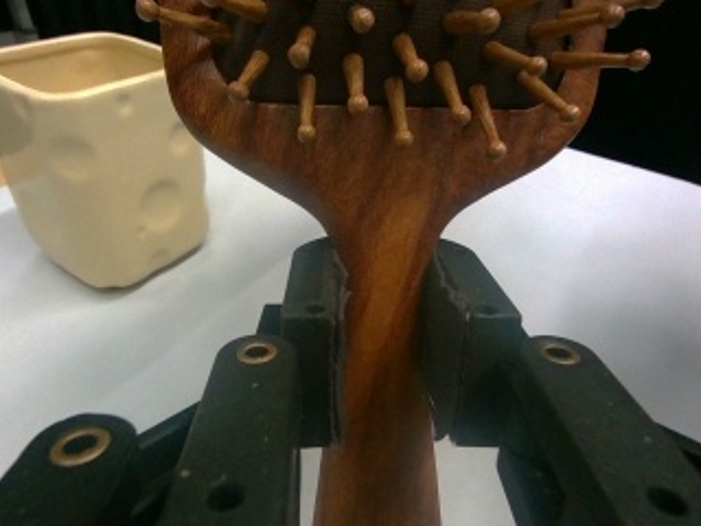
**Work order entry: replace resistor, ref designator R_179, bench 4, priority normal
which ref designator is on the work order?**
R_179

**Which is farther out, the hairbrush at pixel 386,198 or point 513,255?**
point 513,255

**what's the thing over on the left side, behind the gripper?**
A cream-colored cup with round dimples

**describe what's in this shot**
A dark gripper holds a wooden paddle hairbrush by its handle above a white surface, with a cream dimpled cup to the left.

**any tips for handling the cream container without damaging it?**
Grip it gently around the sides and set it down softly, since it may be breakable.

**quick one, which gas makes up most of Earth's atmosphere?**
Nitrogen

